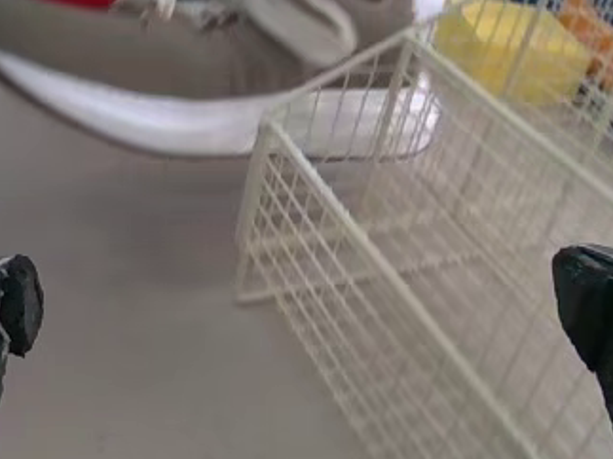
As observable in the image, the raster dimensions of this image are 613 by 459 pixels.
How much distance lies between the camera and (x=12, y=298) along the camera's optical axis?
95 millimetres

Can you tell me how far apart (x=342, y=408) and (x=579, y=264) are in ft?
0.825

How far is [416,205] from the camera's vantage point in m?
0.466

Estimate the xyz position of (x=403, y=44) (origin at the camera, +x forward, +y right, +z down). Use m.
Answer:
(0.324, 0.041, -0.080)

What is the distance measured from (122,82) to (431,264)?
0.641 ft

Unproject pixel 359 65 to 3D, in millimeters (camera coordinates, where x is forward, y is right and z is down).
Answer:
(347, 24, -76)

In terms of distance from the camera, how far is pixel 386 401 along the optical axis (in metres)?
0.349

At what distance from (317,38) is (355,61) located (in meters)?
0.032

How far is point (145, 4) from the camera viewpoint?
35.0cm

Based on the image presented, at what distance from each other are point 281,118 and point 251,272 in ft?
0.316

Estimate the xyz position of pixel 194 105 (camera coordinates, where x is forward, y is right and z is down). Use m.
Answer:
(0.341, -0.052, -0.058)

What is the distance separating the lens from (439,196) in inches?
18.18

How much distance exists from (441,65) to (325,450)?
174 millimetres

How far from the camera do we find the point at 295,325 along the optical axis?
374 millimetres

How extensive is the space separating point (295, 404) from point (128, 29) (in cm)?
18.6

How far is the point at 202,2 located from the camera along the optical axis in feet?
1.198

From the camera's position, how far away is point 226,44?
13.54 inches

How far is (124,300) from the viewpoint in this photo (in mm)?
361
